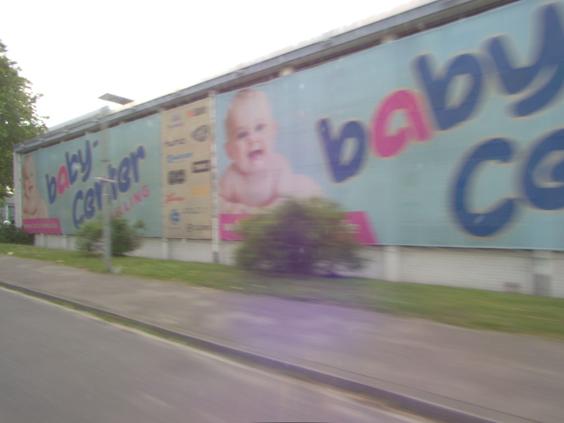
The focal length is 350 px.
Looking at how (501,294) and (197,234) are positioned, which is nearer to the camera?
(501,294)

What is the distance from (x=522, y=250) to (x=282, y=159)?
7.96 m

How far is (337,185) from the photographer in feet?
37.8

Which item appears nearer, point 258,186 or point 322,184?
point 322,184

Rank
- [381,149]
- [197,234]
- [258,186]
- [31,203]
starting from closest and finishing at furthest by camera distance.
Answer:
[381,149], [258,186], [197,234], [31,203]

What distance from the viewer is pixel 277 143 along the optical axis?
13.0 metres

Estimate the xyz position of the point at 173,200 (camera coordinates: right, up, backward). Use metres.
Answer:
(-5.17, 0.52, -16.74)

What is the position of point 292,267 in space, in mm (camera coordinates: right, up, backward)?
(259, -1330, -8620)

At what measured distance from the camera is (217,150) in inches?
591

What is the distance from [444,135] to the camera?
9531mm

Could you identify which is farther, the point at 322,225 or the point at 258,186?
the point at 258,186

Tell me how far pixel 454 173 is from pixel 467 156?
0.52 meters

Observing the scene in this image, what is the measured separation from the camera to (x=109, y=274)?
9.15 m

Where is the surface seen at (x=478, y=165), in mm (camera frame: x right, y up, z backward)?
(5187, 1160, -9042)

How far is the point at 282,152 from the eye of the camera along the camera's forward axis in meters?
12.9

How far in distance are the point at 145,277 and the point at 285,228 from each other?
362 cm

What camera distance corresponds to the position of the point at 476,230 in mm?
9034

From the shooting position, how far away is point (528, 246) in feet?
27.4

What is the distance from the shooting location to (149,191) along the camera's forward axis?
18.0m

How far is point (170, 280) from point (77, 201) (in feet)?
59.0

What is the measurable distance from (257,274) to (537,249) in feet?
22.4

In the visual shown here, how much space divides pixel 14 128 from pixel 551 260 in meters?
40.8

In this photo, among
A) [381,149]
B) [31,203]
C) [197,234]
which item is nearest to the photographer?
[381,149]
